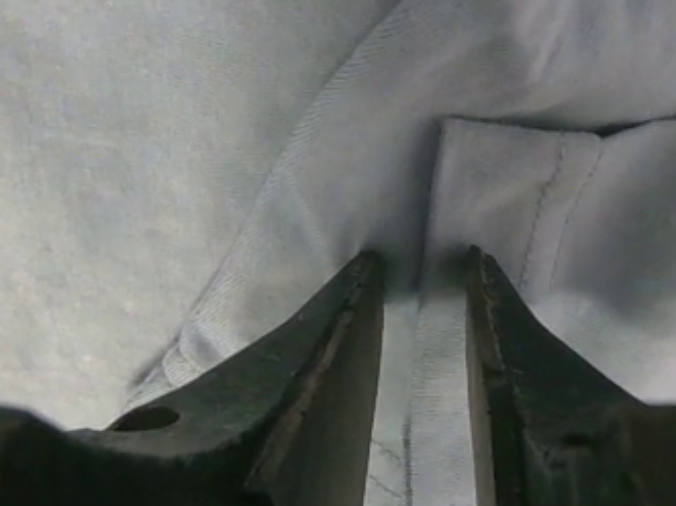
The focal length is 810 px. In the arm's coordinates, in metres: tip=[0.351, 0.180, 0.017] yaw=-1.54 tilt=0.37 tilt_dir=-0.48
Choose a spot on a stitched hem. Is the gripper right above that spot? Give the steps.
Stitched hem: pixel (548, 198)
Going straight down, the gripper lands at: (423, 272)
Offset right in the image ≈ 0.021 m
Offset up in the image ≈ 0.018 m
Image right, in the arm's axes = (cos(yaw), sin(yaw)) = (cos(-1.54), sin(-1.54)) = (0.031, -1.000)
Image up, in the arm's axes = (-sin(yaw), cos(yaw)) = (1.000, 0.031)
Move = offset right × image right + offset up × image up = 0.021 × (0.031, -1.000) + 0.018 × (1.000, 0.031) = (0.019, -0.020) m
New position = tip + move = (0.351, 0.180) + (0.019, -0.020) = (0.370, 0.160) m
Length of the move = √(0.019² + (-0.020)²) = 0.028 m
Lined up (within 0.02 m)? 0.028 ≥ 0.02, so no
